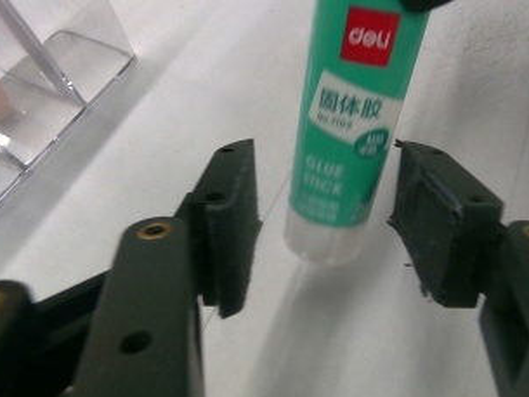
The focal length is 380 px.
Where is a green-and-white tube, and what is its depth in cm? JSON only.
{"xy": [366, 33], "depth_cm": 8.5}
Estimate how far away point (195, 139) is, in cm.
18.0
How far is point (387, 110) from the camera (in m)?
0.093
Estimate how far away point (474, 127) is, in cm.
18.0
